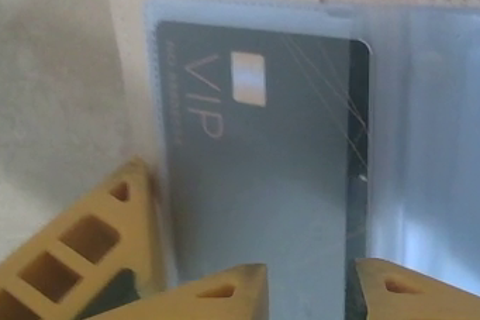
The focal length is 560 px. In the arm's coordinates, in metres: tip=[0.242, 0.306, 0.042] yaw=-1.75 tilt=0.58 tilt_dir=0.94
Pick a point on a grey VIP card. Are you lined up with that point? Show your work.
Grey VIP card: at (262, 106)
Where the gripper would land: (373, 227)
Error right in the picture ≈ -0.024 m
Error up in the picture ≈ 0.023 m
Picture right, in the arm's axes = (cos(yaw), sin(yaw)) = (cos(-1.75), sin(-1.75)) = (-0.178, -0.984)
Picture up, in the arm's axes = (-sin(yaw), cos(yaw)) = (0.984, -0.178)
Move = error right × picture right + error up × picture up = -0.024 × (-0.178, -0.984) + 0.023 × (0.984, -0.178) = (0.027, 0.020) m
Target = tip + move = (0.242, 0.306) + (0.027, 0.020) = (0.269, 0.326) m
Length of the move = √(0.027² + 0.020²) = 0.034 m
Lined up (within 0.02 m)? 0.034 ≥ 0.02, so no
